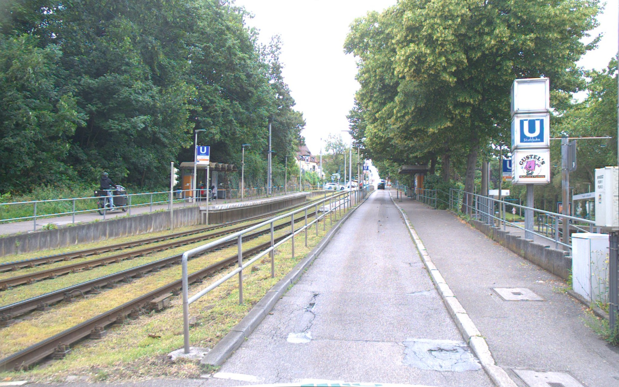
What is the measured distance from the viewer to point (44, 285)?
1034 centimetres

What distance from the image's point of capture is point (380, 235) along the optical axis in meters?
15.7

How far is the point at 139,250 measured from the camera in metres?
17.4

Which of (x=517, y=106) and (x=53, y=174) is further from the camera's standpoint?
(x=53, y=174)

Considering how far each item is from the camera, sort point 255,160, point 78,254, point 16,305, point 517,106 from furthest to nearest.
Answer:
1. point 255,160
2. point 78,254
3. point 517,106
4. point 16,305

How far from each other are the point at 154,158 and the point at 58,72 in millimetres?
6904

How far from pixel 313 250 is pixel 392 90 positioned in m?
11.2

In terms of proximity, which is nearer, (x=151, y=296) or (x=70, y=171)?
(x=151, y=296)

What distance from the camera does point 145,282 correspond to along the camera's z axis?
35.6 ft

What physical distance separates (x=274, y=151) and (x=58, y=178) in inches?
1510

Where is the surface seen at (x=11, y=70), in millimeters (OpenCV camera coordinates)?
(-13241, -4981, 22760)

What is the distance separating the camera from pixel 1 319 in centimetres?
705

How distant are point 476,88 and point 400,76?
3581 millimetres

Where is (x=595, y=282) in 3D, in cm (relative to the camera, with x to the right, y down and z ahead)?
(361, 113, 669)

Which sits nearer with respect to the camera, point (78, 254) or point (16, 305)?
point (16, 305)

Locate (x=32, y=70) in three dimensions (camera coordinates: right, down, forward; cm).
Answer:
(-1180, -478, 2175)

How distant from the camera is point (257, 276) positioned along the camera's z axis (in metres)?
9.21

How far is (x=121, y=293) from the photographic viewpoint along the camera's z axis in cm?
938

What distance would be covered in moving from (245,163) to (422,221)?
32.2 m

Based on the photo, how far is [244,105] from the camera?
151ft

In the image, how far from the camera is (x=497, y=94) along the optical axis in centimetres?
1896

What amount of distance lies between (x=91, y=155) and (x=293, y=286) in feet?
80.5

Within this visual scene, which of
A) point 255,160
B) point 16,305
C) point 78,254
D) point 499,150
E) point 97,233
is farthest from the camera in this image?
point 255,160
